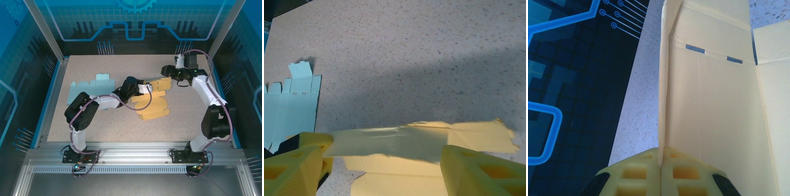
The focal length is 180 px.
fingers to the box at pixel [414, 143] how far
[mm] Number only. 74
